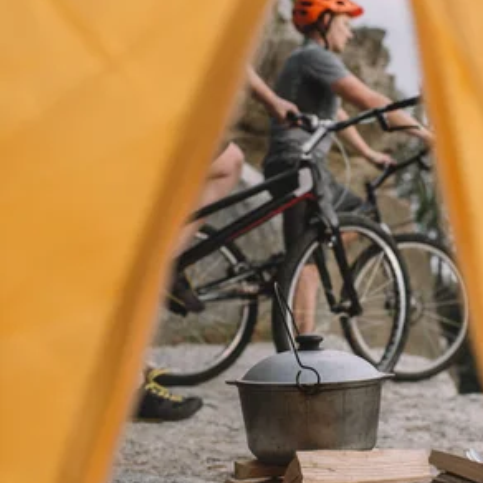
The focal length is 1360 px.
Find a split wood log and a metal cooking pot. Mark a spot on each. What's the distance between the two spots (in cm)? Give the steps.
Split wood log: at (356, 468), depth ≈ 238.8 cm
Metal cooking pot: at (310, 401), depth ≈ 246.3 cm
Difference across the image ≈ 13.9 cm
Depth difference = 246.3 − 238.8 = 7.5 cm
Total distance = √(difference across the image² + depth difference²) = √(13.9² + 7.5²) = 15.8 cm
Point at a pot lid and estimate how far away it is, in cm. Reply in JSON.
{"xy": [311, 366], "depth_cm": 247.7}
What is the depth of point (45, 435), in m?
1.425
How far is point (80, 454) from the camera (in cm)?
142.8
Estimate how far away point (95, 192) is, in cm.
143.7
